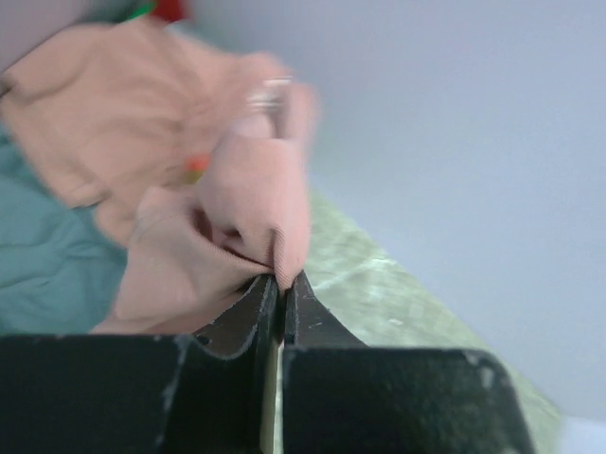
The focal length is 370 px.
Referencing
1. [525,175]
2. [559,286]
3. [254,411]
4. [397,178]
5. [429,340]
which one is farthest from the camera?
[429,340]

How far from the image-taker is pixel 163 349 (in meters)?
0.033

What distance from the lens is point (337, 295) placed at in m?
0.560

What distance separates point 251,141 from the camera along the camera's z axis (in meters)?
0.135

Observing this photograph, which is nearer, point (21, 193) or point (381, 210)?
point (21, 193)

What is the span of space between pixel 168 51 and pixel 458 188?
34.9cm

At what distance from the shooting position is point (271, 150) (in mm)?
133

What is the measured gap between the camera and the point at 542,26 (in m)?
0.275

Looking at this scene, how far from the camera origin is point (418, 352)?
3.3 centimetres

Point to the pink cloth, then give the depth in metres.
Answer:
(241, 184), 0.131 metres

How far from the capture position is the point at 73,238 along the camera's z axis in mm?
312

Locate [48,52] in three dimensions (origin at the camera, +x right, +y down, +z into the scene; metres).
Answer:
(-0.200, -0.140, 0.290)

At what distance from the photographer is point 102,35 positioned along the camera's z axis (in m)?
0.312

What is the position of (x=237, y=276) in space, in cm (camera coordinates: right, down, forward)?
(-2.2, 1.6, 12.9)

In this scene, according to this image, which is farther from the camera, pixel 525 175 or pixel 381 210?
pixel 381 210

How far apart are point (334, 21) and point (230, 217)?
0.291 meters

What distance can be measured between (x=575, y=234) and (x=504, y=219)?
0.075 m

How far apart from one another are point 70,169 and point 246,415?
12.41 inches
